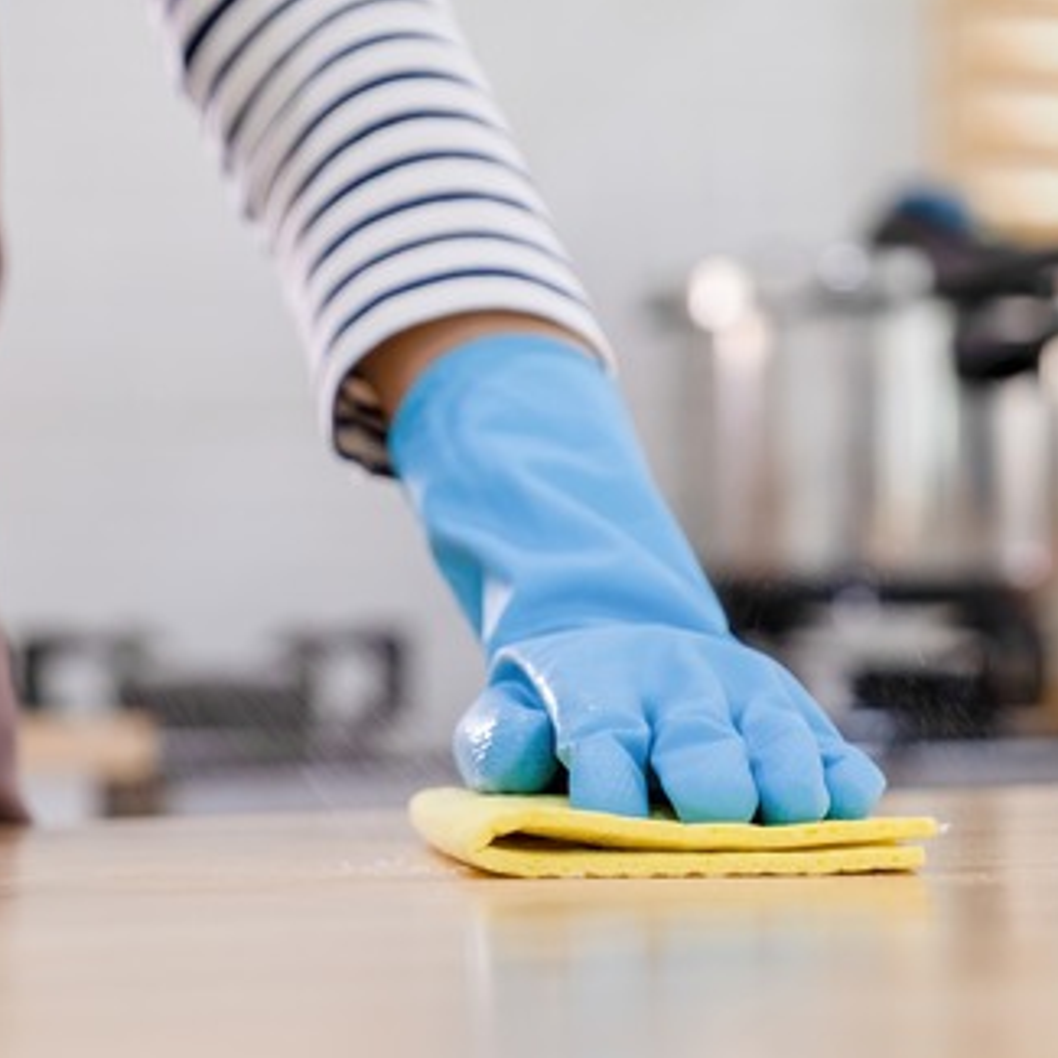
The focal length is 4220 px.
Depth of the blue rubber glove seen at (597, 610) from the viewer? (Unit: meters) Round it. 1.39 meters
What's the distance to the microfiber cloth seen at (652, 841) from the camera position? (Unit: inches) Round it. 46 inches
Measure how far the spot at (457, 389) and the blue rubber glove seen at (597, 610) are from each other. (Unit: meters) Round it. 0.10 meters
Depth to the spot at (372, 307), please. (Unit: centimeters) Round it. 144 centimeters
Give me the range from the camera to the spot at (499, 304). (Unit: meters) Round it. 1.43 meters
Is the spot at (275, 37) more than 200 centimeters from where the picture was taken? no
